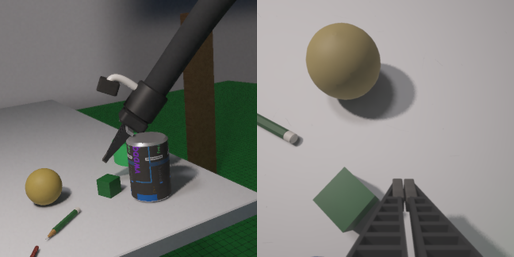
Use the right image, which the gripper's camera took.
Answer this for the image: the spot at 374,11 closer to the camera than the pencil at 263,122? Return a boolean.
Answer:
False
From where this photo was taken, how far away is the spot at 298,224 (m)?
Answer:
Roughly 0.172 m.
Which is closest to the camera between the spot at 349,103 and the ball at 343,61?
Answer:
The ball at 343,61 is closer to the camera.
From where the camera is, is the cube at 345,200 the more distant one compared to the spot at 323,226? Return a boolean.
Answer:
False
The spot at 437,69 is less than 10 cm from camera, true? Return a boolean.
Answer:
False
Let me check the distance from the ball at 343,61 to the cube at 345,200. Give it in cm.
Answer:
It comes to 10.4 cm.
